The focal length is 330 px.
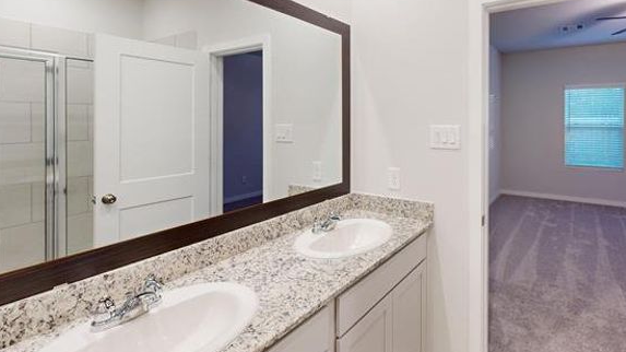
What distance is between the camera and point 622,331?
1.79 metres

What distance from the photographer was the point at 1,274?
115 cm

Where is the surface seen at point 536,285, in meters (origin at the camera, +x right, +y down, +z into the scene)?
(1.81, 0.89, 2.42)

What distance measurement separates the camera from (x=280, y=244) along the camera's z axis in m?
1.65

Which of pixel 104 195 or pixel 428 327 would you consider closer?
pixel 104 195

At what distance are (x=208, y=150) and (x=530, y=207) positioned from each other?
4.54 metres

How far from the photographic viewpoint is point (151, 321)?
1.22 m

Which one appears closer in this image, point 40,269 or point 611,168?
point 40,269

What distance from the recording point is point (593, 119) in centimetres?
391

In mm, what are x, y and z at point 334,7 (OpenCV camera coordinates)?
(151, -968, 1819)

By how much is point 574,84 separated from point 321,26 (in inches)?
176

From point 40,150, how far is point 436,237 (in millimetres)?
1517

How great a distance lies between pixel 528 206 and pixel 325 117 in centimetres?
403

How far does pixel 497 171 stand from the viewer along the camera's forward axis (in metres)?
4.84

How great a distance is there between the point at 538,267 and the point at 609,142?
289cm

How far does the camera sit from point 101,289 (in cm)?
127

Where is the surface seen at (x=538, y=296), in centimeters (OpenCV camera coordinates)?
(171, 91, 228)

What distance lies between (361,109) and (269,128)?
55cm

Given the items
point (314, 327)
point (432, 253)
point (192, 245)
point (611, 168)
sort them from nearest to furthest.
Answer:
point (314, 327), point (192, 245), point (432, 253), point (611, 168)

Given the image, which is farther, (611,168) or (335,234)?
(611,168)

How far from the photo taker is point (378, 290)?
1.41 m

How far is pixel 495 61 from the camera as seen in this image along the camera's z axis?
14.2 ft

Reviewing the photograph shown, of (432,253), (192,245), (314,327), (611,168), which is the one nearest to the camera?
(314,327)
